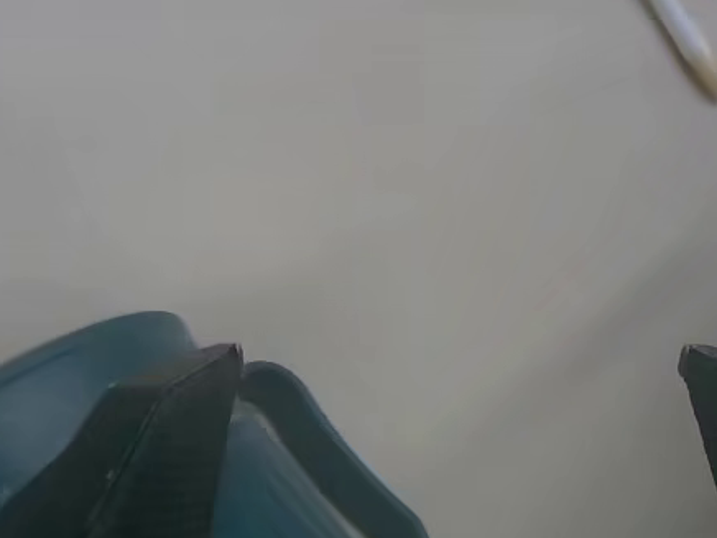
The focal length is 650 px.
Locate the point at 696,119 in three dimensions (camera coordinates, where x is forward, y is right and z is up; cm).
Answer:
(31.1, 16.6, 7.4)

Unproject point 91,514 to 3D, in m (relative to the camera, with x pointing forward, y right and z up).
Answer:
(0.059, -0.024, -0.022)

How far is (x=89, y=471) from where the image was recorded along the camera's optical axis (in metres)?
0.064

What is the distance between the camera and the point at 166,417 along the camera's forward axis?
0.241 ft

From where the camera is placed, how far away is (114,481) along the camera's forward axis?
6.3cm

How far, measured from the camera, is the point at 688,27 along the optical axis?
1.083ft

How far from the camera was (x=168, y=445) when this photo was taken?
73 millimetres

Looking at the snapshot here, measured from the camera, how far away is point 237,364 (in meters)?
0.103

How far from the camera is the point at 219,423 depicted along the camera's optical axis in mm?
91

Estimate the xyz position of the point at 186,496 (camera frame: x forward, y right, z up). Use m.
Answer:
(0.077, -0.020, -0.027)

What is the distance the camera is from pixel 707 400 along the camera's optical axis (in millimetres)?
91

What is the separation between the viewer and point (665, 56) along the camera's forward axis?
12.81 inches
